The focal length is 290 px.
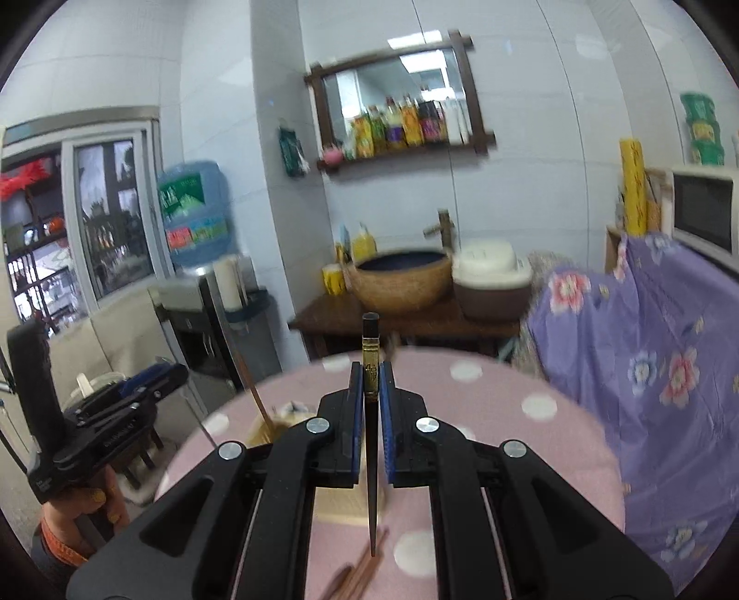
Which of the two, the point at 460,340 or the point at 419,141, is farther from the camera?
the point at 419,141

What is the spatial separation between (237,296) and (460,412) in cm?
76.4

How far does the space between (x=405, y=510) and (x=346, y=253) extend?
1.11m

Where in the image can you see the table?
(508, 434)

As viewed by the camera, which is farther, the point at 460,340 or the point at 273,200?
the point at 273,200

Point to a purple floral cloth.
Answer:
(656, 351)

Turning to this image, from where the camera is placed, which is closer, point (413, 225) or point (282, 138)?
point (282, 138)

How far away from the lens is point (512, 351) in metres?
0.76

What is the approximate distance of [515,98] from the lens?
0.82m

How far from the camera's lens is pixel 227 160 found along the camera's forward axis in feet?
3.02

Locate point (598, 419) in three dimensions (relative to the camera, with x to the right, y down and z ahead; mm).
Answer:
(638, 340, 544)

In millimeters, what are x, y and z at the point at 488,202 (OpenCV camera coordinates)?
(484, -391, 1045)

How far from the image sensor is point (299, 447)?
67mm

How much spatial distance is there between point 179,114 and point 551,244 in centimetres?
181.0

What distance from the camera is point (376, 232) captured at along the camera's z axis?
4.133ft

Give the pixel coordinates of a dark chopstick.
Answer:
[371,351]

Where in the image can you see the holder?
[273, 427]

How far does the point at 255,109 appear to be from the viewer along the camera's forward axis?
31.56 inches

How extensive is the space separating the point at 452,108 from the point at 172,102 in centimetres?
126.9

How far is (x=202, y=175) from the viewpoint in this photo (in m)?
0.81

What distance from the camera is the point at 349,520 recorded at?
0.971ft
